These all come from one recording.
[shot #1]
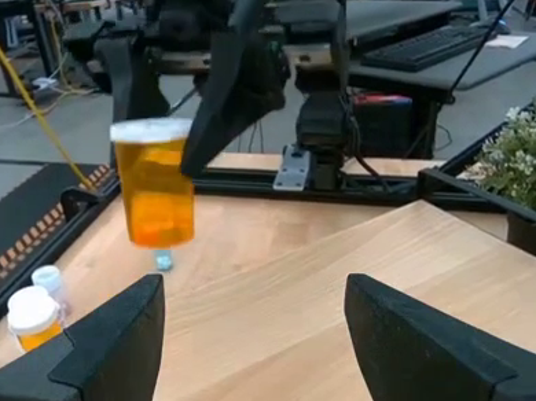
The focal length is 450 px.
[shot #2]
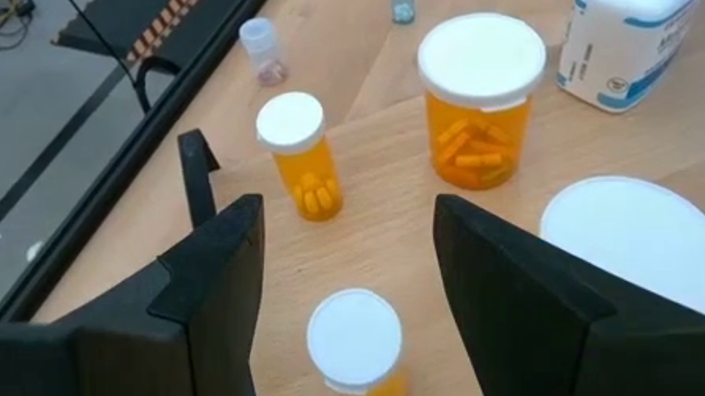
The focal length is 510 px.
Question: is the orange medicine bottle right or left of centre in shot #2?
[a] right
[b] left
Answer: [a]

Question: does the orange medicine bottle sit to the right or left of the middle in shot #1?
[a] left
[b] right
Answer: [a]

